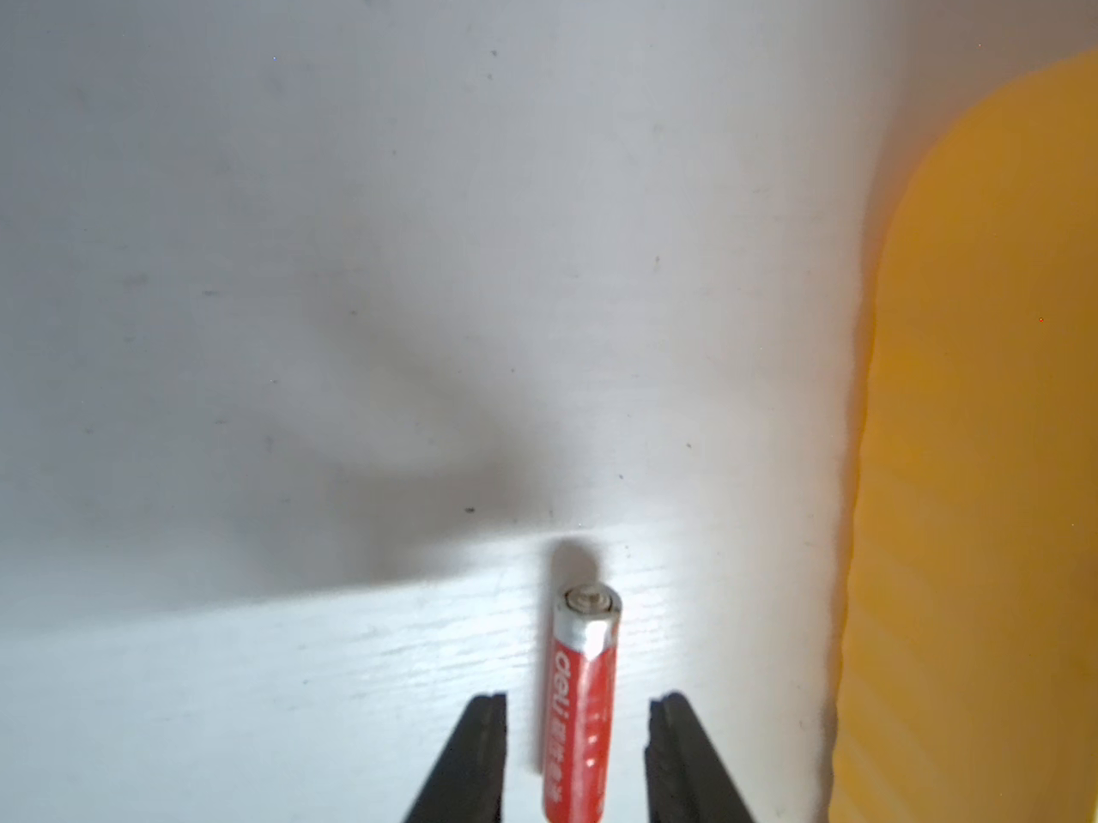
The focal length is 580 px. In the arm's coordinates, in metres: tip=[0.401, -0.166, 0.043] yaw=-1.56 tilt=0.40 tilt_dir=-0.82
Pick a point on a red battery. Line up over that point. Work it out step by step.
Red battery: pixel (579, 716)
Where the gripper would land: (556, 652)
Offset right in the picture ≈ 0.004 m
Offset up in the picture ≈ -0.013 m
Picture right, in the arm's axes = (cos(yaw), sin(yaw)) = (cos(-1.56), sin(-1.56)) = (0.011, -1.000)
Picture up, in the arm's axes = (-sin(yaw), cos(yaw)) = (1.000, 0.011)
Move = offset right * picture right + offset up * picture up = 0.004 * (0.011, -1.000) + (-0.013) * (1.000, 0.011) = (-0.013, -0.004) m
Goal = tip + move = (0.401, -0.166) + (-0.013, -0.004) = (0.388, -0.170) m
Length of the move = sqrt((-0.013)^2 + (-0.004)^2) = 0.014 m
Lined up before moving (within 0.02 m)? 0.014 < 0.02, so yes
